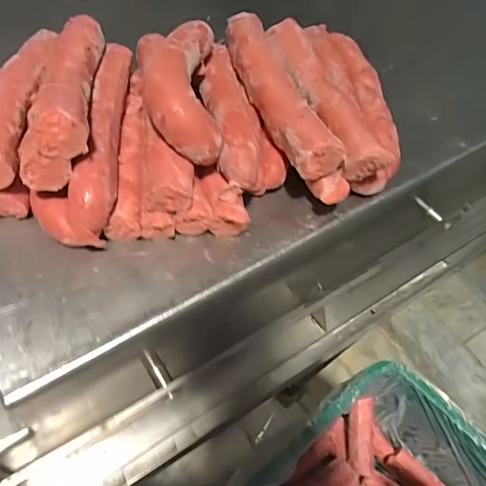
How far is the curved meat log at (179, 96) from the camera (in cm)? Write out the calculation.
Endpoints: (187, 21), (198, 165)
Actual span: about 12.0 cm
Apparent span = sqrt((198 - 187)^2 + (165 - 21)^2) = 144 px
Focal length: about 440 px
Distance from the camera = focal length * actual span / apparent span = 440 * 12.0 / 144 = 36.7 cm
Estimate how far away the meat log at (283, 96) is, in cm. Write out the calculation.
Endpoints: (227, 20), (328, 174)
Actual span: about 17.6 cm
Apparent span = sqrt((328 - 227)^2 + (174 - 20)^2) = 184 px
Distance from the camera = focal length * actual span / apparent span = 440 * 17.6 / 184 = 42.1 cm
